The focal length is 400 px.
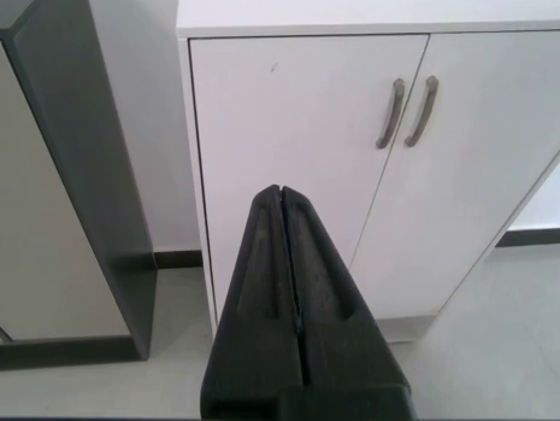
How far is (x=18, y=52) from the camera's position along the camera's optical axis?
1.399 ft

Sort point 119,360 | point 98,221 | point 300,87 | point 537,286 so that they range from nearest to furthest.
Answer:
point 300,87 < point 98,221 < point 119,360 < point 537,286

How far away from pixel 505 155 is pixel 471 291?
0.731 meters

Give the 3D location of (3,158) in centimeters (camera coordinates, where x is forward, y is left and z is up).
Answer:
(50.1, 36.9, 6.9)

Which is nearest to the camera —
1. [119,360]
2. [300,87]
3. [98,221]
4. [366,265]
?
[300,87]

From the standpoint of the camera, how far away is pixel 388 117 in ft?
1.818

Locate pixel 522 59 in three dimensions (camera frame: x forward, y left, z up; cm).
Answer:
(52.7, -30.0, 18.8)

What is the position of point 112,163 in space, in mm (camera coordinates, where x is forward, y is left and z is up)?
(779, 339, 94)

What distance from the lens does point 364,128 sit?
0.561 meters

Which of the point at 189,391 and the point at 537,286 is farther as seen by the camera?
the point at 537,286

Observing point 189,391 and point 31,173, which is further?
point 189,391

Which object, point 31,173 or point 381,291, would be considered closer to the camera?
point 31,173

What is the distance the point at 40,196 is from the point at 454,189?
655 mm

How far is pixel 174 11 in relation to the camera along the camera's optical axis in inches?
27.77

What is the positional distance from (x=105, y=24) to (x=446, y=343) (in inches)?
45.13

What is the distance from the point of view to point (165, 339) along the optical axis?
3.560 feet

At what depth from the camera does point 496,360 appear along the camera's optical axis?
1135mm

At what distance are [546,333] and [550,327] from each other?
31 millimetres

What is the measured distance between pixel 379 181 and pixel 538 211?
37.54 inches

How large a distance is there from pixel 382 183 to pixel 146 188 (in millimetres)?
622

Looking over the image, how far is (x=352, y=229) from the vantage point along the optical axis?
2.398 ft

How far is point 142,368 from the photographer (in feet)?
3.371

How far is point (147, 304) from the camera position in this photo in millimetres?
1056
